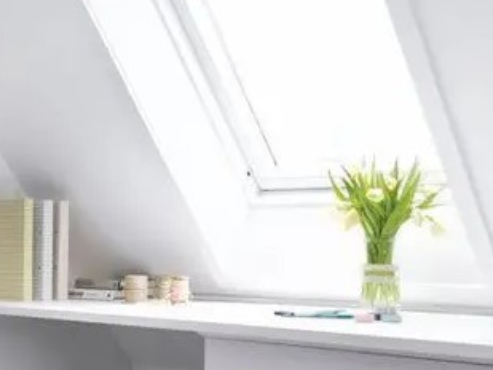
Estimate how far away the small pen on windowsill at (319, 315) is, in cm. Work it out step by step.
Edge pixels: (273, 314), (354, 315)
True size ≈ 19.8 cm
Apparent size = √((354 - 273)² + (315 - 314)²) = 81 px
Focal length ≈ 950 px
Distance from the camera = focal length × true size / apparent size = 950 × 19.8 / 81 = 232.2 cm
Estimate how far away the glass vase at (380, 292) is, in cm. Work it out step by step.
Edge pixels: (381, 264), (381, 320)
True size ≈ 13.3 cm
Apparent size = 320 - 264 = 56 px
Distance from the camera = focal length × true size / apparent size = 950 × 13.3 / 56 = 225.6 cm
